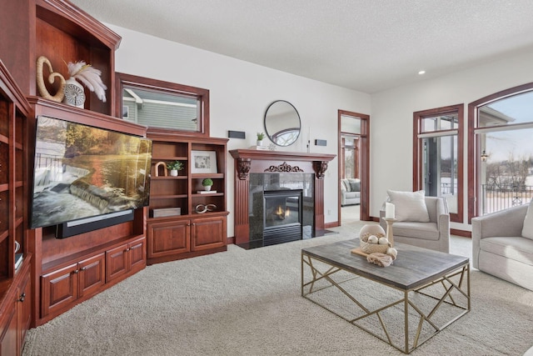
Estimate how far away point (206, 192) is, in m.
4.156
